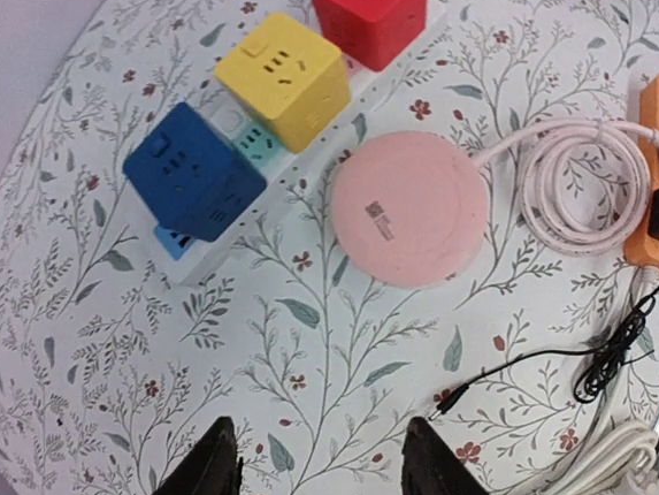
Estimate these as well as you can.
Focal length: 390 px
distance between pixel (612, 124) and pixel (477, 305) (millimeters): 160
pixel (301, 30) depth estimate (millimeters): 209
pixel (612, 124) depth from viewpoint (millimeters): 214
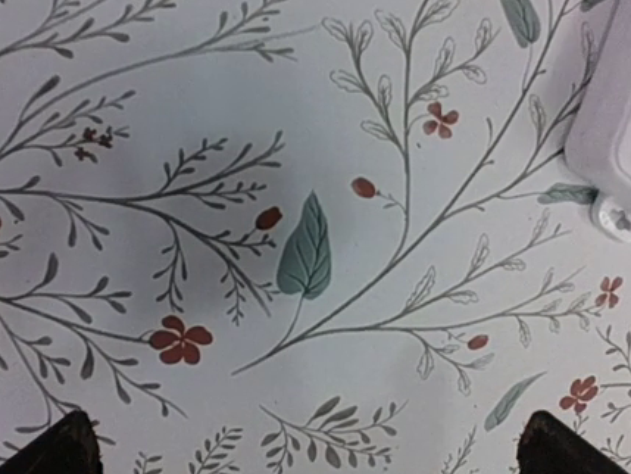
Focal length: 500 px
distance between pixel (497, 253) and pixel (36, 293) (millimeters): 156
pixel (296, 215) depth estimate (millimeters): 153
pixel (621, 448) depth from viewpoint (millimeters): 203
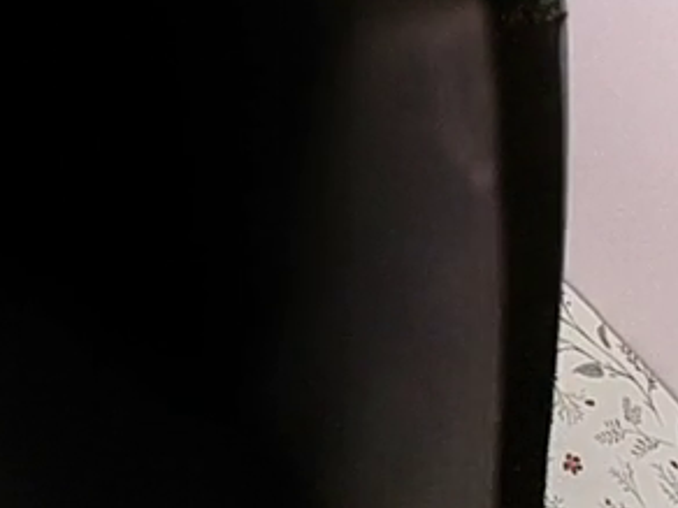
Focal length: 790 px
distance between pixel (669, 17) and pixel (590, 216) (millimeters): 180
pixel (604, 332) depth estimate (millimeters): 648
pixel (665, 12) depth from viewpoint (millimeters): 535
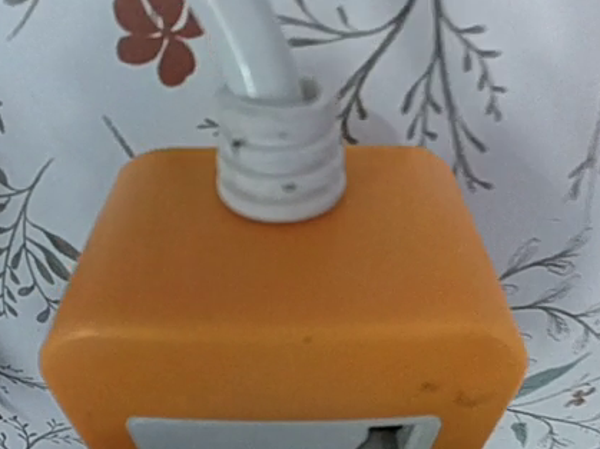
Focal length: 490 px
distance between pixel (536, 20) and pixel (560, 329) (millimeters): 99
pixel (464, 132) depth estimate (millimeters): 92
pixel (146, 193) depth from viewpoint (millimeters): 59
